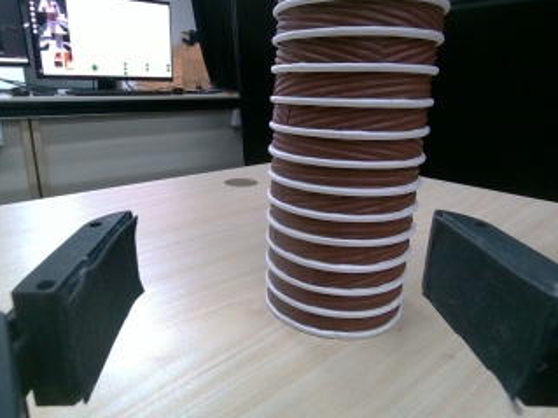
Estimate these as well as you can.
Q1. checking depth order, the surface at (79,116) or the surface at (156,21) nearer the camera?
A1. the surface at (79,116)

Q2. The surface at (483,196) is how far from the camera? (in inches)
A2. 20.4 in

Q3. Camera distance of the surface at (557,25)? (in inches)
A3. 28.0 in

Q4. What is the depth value of the surface at (357,83)? (in inches)
A4. 7.0 in

Q5. Does the surface at (399,366) sit beyond the 6 in mark from the camera? (yes/no)
A5. yes

Q6. If I'm looking through this camera, how far away is the surface at (53,188)? (in inches)
A6. 51.9 in

